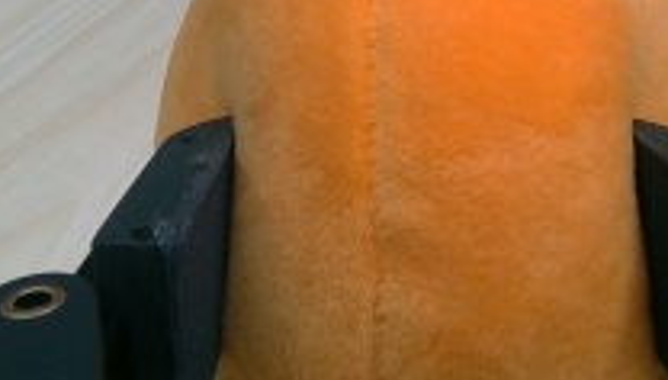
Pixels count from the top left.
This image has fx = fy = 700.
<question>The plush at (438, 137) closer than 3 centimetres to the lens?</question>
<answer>No</answer>
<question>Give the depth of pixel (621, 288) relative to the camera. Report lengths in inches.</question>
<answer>3.0</answer>
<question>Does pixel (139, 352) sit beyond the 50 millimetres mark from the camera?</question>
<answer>Yes</answer>
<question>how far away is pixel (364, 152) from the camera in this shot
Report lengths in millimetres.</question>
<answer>75</answer>
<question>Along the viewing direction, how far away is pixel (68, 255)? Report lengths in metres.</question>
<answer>0.193</answer>
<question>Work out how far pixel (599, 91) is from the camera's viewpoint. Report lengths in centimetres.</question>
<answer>8.2</answer>
